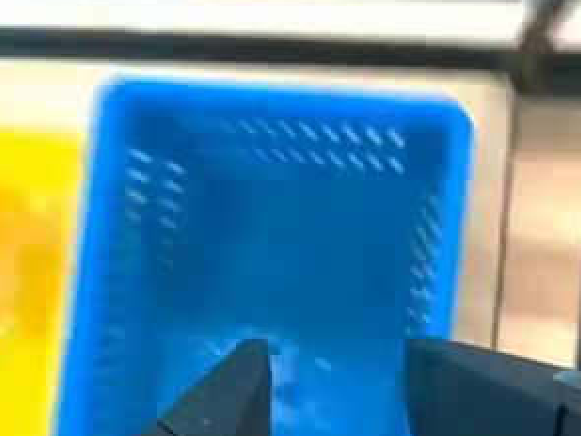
[request] If I'm looking through this camera, how far away is point (433, 12) in centimetres? Just the number.
[reply] 30.1
[request] Which is the more faraway one, point (504, 401) or point (32, 379)?
[reply] point (32, 379)
[request] Measure the straight-line distance from point (205, 252) to point (60, 298). Measure in centimetres. Just the number.
[reply] 7.2
[request] camera to point (205, 252) distance pls
Measure in centimetres. Just the number.
[reply] 27.4
[request] Could you estimate how far point (365, 20) is from the camera in centimetres? Just the number.
[reply] 30.2
